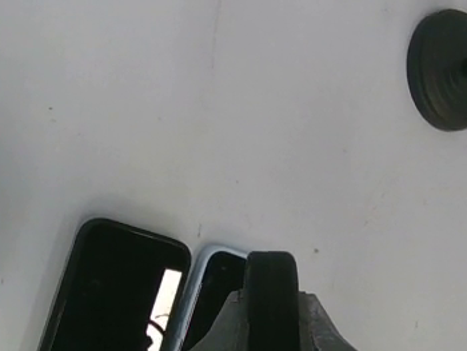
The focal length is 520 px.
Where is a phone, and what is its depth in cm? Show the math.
Position in the image: (126, 272)
Endpoints: (55, 301), (164, 337)
Size in the image = sqrt((164 - 55)^2 + (337 - 301)^2) = 115 px
Actual size: about 7.3 cm
Distance = focal length * actual size / size in the image = 520 * 7.3 / 115 = 33.0 cm
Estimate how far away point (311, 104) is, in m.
0.414
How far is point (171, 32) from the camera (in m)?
0.346
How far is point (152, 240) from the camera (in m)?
0.339
